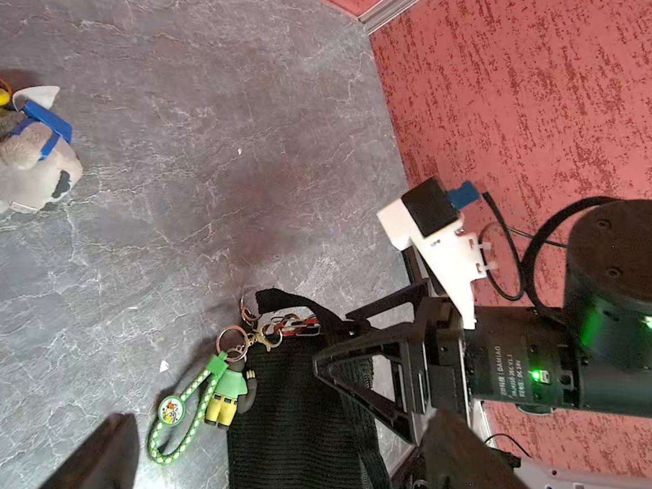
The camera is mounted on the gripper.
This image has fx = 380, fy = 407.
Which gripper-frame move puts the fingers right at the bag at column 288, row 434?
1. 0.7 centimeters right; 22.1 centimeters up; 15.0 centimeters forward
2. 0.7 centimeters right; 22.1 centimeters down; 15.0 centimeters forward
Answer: 2.
